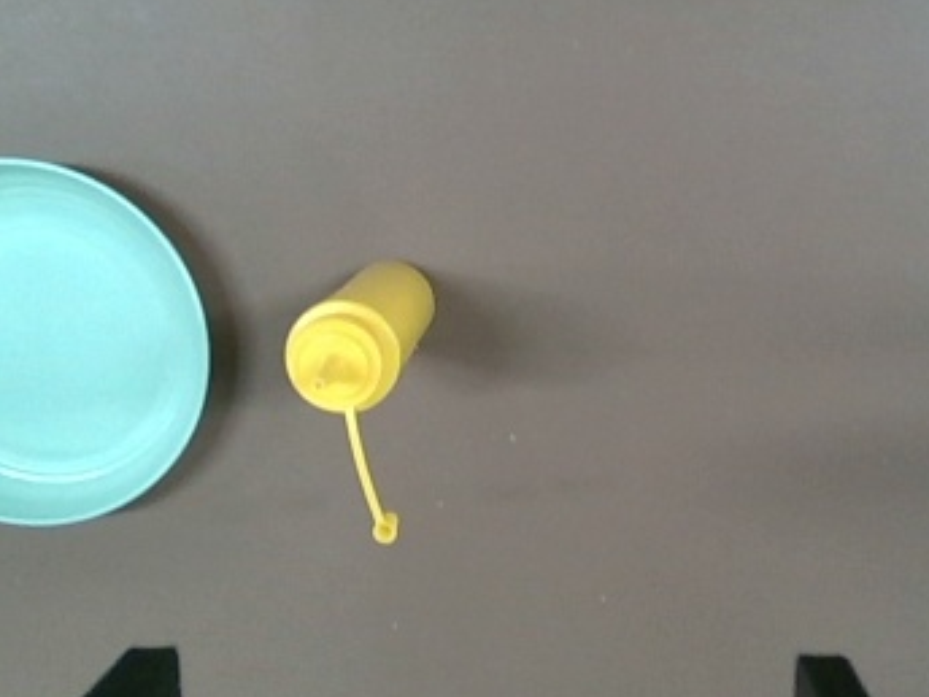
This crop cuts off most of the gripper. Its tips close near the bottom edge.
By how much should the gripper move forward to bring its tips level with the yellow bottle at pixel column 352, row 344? About 25.9 centimetres.
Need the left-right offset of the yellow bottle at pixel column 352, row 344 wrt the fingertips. Left 7.2 centimetres.
